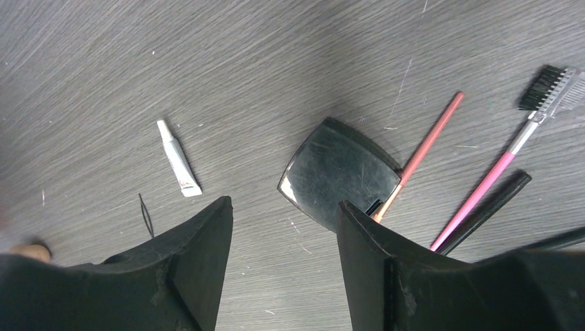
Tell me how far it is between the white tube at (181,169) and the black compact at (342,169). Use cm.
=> 14cm
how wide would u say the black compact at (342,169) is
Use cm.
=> 6cm
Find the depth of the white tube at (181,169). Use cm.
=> 25cm
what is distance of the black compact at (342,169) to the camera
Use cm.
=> 19cm
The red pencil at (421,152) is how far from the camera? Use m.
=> 0.19m
